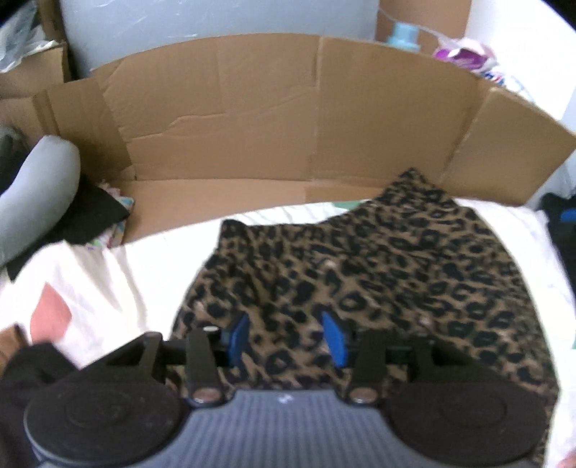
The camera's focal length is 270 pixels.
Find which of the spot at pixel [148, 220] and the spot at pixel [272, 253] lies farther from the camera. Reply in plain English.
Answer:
The spot at pixel [148, 220] is further away.
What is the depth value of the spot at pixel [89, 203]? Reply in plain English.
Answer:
Depth: 12.3 inches.
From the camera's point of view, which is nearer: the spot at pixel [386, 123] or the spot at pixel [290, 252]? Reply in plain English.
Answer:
The spot at pixel [290, 252] is nearer.
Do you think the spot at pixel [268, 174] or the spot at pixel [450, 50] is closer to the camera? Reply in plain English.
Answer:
Should be the spot at pixel [450, 50].
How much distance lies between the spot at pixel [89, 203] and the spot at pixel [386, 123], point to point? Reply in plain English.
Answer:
Around 17.4 inches, point to point.
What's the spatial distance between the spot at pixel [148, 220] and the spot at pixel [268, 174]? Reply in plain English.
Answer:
Roughly 7.7 inches in a straight line.
